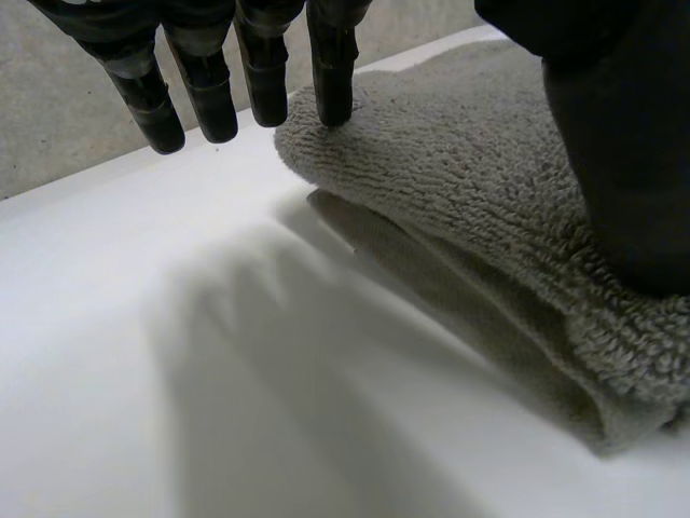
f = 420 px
Who's closer to the camera, the point at 126,133 or the point at 45,46?
point at 45,46

How far from the camera would you say the point at 0,180 is? Report lengths in centimeters. Leave out the unit.
53.8

Estimate how far from the lens the point at 30,195 is. Report lengths in centimeters. Leave out the unit.
53.2

